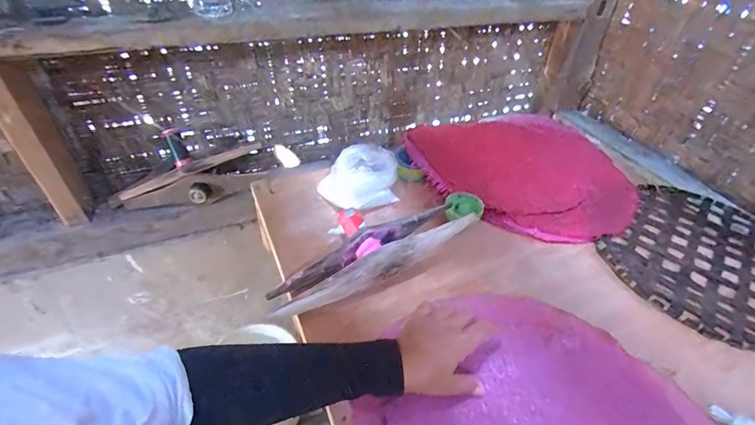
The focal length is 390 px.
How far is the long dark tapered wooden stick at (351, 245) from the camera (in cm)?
54.8
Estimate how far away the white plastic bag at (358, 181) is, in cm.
67.4
